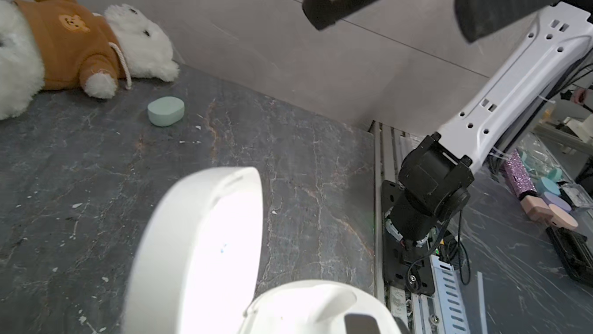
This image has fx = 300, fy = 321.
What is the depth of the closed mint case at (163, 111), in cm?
45.0
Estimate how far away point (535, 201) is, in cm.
61.4
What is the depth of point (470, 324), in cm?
38.5
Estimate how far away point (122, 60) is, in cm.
49.0
